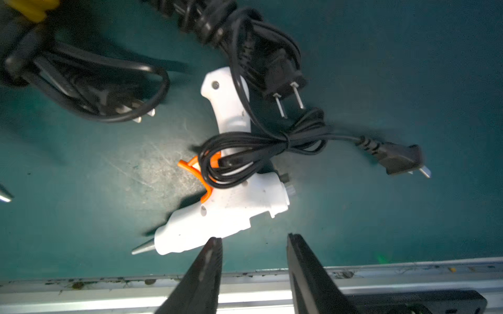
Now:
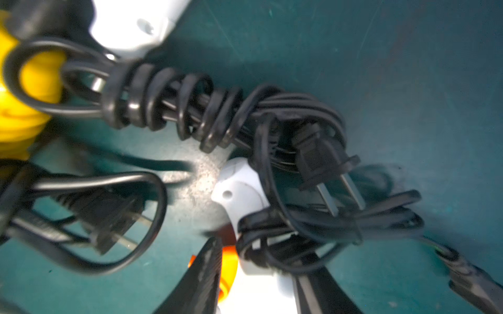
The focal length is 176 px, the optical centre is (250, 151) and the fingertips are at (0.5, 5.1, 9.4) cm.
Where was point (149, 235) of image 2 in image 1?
[153, 101]
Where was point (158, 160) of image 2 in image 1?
[159, 59]
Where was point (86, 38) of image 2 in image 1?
out of view
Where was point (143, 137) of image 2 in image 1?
[148, 37]
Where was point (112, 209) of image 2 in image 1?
[117, 87]
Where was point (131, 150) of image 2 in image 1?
[135, 47]
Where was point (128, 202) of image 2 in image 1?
[131, 86]
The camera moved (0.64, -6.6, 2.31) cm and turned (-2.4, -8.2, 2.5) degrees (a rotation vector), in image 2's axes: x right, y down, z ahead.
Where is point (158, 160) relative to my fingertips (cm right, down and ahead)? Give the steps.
In image 1: (159, 59)
Lens distortion: small
Corrected for the turn = (159, 59) rotated by (2.4, 8.2, -2.5) degrees = (184, 59)
Shift in y = 59 - 160 = -101 px
Pixels from centre = 59 - 151 = -92 px
Depth = (focal length * move down - pixels from centre * move ahead) / shift = (176 * (-6.6) - (-92) * 2.31) / (-101) = (-1161.6 - (-212.52)) / (-101) = -949.08 / (-101) = 9.4 cm
Right of the camera = (x - centre x) * depth / focal length = (158 - 250) * 9.4 / 176 = -4.9 cm
Down from the camera = (y - centre y) * depth / focal length = (160 - 151) * 9.4 / 176 = 0.5 cm
Offset = (right, down, depth) - fingertips = (-4.9, 0.5, 9.4) - (0.5, 5.1, 9.4) = (-5.4, -4.6, 0.0) cm
Is that point where the fingertips would close? no
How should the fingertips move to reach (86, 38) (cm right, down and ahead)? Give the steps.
In image 1: out of view, so can't triangulate
Estimated depth: about 7.5 cm
Right of the camera: about -7.0 cm
Down from the camera: about -4.5 cm
Offset = (right, down, depth) - fingertips = (-7.0, -4.5, 7.5) - (0.5, 5.1, 9.4) = (-7.5, -9.6, -1.9) cm
Is that point where the fingertips would close? no
